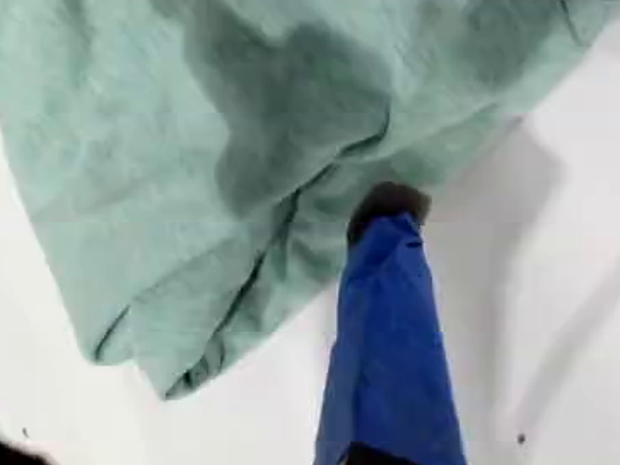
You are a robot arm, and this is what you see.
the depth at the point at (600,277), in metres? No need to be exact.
0.26 m.

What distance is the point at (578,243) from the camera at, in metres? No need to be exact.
0.26 m.

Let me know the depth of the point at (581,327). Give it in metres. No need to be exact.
0.27 m.

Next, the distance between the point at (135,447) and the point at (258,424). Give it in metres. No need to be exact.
0.06 m.

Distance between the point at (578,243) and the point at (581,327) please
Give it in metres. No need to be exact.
0.03 m.

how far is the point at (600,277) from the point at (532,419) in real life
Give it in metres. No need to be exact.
0.06 m.

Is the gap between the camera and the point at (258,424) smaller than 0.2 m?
No.

